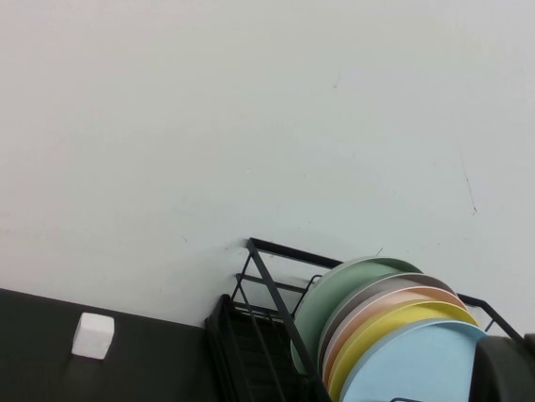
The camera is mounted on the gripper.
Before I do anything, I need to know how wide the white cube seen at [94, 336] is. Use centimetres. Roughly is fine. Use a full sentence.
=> The span of the white cube seen at [94, 336] from edge to edge is 4 centimetres.
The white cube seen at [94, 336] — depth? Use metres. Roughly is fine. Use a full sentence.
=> From the lens, the white cube seen at [94, 336] is about 0.60 metres away.
